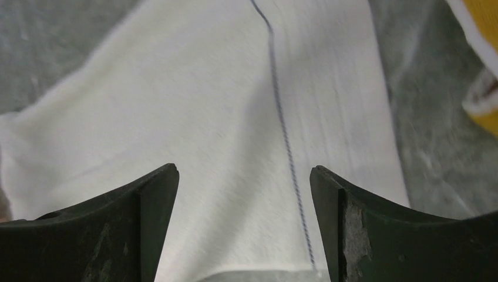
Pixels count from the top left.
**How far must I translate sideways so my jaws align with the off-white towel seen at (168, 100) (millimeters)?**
Approximately 78 mm to the left.

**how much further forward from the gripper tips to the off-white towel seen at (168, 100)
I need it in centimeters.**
11 cm ahead.

